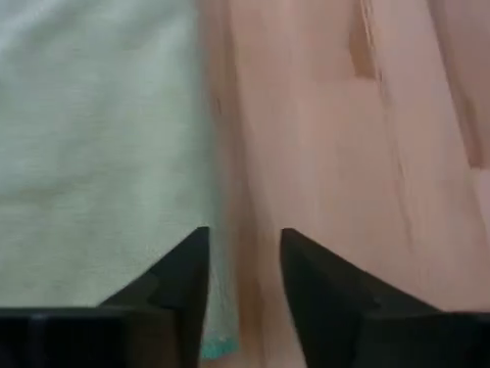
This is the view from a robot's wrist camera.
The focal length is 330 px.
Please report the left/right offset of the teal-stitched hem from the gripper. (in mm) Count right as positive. -12
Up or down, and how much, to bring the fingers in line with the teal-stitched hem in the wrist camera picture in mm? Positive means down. 57
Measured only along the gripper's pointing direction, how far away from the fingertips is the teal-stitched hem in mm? 12
